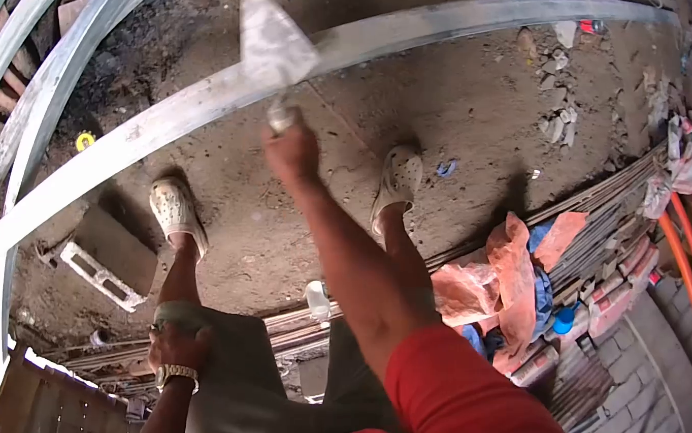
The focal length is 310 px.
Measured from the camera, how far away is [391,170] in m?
0.81

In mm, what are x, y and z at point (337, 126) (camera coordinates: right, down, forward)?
(-19, -226, 768)

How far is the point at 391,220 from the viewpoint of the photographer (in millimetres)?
835

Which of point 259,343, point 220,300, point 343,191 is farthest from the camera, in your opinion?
point 220,300

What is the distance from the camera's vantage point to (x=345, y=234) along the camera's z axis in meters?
0.37

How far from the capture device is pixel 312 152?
0.46 meters

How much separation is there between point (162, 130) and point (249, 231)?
0.47m

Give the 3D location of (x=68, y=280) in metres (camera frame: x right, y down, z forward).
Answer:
(-1.056, 0.252, 0.831)

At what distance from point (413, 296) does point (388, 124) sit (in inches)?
17.27

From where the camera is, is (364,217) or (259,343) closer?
(259,343)

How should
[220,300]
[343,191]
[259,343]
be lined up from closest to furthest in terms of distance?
[259,343], [343,191], [220,300]

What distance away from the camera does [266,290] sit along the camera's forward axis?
1027 mm

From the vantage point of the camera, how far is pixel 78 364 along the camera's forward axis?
113.1cm

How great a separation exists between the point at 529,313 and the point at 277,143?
1.53 meters

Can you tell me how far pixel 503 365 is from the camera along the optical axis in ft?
5.98

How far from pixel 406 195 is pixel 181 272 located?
2.087 feet

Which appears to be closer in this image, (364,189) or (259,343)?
(259,343)

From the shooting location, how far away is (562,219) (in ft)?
3.75

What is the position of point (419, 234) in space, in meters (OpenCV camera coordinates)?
(0.249, 0.061, 1.033)

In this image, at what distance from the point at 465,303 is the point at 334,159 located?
26.70 inches

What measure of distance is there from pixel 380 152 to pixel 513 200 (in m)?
0.63

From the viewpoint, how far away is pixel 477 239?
1132 mm
